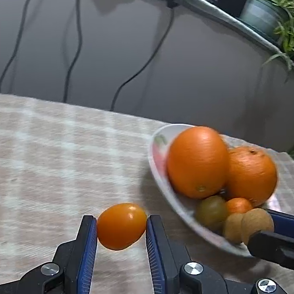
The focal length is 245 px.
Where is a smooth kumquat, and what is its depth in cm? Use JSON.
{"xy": [121, 226], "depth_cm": 11.7}
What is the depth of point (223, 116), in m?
0.609
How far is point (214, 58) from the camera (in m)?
0.479
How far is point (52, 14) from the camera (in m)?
0.359
